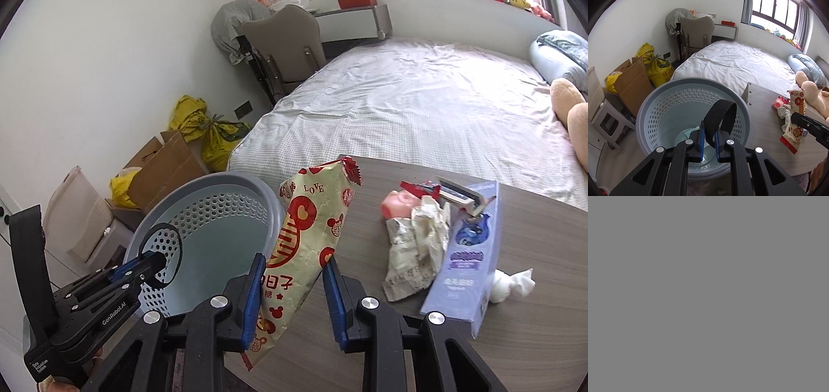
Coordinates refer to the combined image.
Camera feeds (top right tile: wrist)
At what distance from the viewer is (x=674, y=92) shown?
0.269 metres

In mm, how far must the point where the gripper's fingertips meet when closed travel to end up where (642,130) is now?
135

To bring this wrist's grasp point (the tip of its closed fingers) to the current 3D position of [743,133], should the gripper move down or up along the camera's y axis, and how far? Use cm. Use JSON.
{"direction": "down", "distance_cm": 3.4}

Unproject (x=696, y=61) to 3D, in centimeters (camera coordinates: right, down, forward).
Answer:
(-8.9, -28.2, 58.5)

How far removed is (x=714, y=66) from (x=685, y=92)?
355 millimetres

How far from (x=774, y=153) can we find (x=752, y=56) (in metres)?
0.987

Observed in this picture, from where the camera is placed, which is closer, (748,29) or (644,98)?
(644,98)

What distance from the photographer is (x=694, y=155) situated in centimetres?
6.6

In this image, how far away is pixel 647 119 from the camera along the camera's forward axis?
183mm

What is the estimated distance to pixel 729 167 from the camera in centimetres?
12.0

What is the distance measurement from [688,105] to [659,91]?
0.126 metres

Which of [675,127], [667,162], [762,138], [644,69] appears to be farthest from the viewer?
[644,69]

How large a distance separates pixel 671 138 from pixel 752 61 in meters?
0.846

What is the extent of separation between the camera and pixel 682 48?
1250 millimetres

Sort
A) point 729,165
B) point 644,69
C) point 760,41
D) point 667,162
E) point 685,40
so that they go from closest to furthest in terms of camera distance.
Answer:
1. point 667,162
2. point 729,165
3. point 644,69
4. point 685,40
5. point 760,41

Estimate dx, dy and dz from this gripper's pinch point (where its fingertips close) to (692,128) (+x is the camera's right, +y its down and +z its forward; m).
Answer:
(-0.073, 0.083, 0.280)

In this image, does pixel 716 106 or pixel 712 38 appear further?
pixel 712 38

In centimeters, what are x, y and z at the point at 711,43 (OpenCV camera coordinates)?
(3.7, -82.3, 109.7)

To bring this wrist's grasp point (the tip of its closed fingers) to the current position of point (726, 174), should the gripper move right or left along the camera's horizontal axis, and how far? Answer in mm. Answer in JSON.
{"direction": "right", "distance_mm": 29}

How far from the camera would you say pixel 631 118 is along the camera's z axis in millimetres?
726

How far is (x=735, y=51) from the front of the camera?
0.860 m

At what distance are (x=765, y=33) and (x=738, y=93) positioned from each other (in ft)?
5.196

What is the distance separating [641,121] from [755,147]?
254 millimetres

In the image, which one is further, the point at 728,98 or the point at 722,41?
the point at 722,41

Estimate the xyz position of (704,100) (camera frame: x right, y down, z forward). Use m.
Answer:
(-0.014, -0.006, 0.319)

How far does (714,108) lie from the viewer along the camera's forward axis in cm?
12.1

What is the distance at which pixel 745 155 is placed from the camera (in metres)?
0.064
